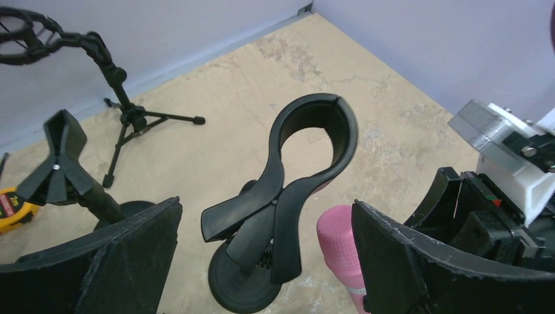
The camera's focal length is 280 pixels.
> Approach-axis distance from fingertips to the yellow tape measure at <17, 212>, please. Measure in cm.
About 12.2 cm.
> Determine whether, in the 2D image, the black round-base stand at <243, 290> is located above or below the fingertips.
Below.
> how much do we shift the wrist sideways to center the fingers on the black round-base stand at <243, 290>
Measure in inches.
Left: 1.8 in.
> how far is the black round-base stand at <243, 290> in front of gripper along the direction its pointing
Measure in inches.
About 1.7 in.
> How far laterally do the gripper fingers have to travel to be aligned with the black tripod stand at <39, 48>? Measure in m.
Left: 0.273 m.
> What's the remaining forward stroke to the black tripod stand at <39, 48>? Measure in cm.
About 23.2 cm.
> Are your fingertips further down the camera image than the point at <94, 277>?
No.
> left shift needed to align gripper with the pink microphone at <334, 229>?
No.
